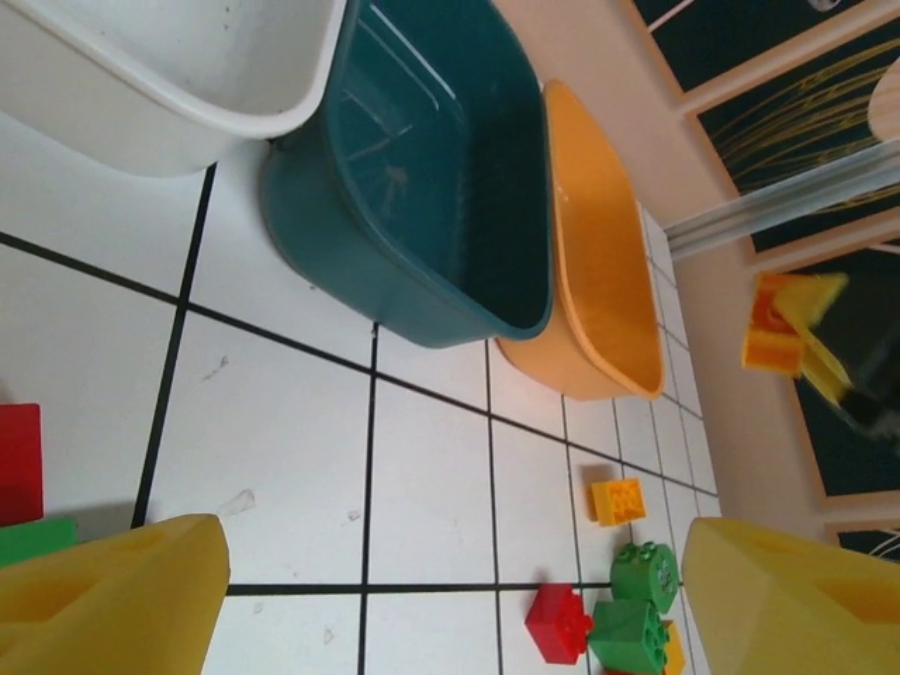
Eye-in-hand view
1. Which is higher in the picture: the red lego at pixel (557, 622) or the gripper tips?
the gripper tips
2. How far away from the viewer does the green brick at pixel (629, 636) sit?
0.355 metres
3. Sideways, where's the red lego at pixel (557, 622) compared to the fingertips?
right 0.061 metres
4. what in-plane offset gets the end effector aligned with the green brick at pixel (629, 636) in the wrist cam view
right 0.115 metres, down 0.256 metres
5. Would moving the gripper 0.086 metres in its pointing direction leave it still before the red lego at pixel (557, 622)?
yes
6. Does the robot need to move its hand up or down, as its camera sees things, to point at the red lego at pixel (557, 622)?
down
